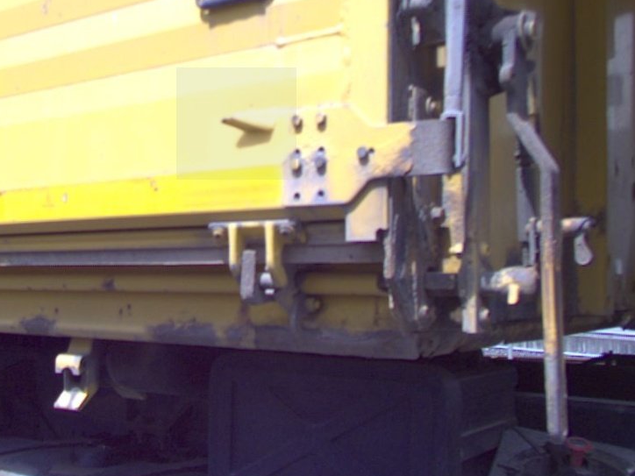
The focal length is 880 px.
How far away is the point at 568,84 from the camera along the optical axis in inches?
54.0

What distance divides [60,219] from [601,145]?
2.75 ft

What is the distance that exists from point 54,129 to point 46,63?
14cm

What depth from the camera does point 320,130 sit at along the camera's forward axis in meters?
1.19

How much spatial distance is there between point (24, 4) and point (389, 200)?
101 cm

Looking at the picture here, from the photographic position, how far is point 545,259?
1335mm

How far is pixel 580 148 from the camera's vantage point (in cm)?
135

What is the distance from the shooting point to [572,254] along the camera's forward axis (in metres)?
1.36

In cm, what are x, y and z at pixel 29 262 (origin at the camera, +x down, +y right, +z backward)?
(4, -50, -148)

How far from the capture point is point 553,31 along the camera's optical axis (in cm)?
139

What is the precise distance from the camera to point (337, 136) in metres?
1.15

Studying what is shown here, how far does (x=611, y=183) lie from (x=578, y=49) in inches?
7.5

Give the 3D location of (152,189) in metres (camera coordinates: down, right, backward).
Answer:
(-0.10, -0.33, -1.72)

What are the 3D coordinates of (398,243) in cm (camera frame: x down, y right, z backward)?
(1, 10, -121)

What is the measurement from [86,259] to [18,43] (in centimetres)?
60

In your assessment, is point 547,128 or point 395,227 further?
point 547,128

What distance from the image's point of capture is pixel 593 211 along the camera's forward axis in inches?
50.9

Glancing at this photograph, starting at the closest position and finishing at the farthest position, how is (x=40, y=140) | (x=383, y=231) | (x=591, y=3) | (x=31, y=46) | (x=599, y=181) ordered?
(x=599, y=181) < (x=383, y=231) < (x=591, y=3) < (x=40, y=140) < (x=31, y=46)

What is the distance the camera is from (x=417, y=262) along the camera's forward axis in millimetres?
1383

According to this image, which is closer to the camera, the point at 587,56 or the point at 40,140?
the point at 587,56

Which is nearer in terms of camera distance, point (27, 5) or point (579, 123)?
point (579, 123)

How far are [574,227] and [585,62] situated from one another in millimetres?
225

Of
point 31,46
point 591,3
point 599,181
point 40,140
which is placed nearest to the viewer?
point 599,181
